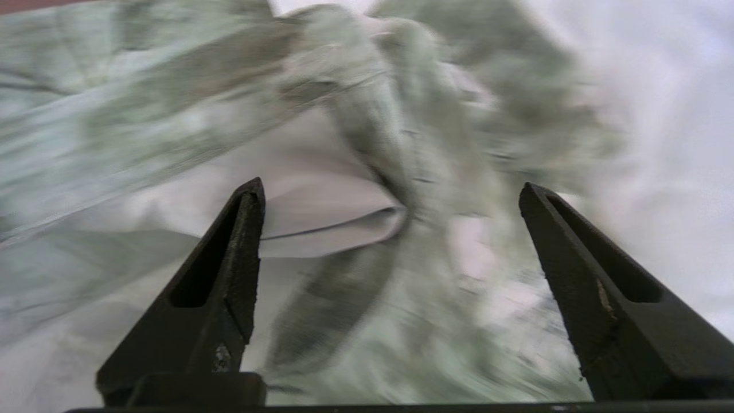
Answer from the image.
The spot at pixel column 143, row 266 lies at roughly 13.4cm from the camera.
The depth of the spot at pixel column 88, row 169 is 12.5cm.
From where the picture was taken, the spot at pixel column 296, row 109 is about 14.0cm away.
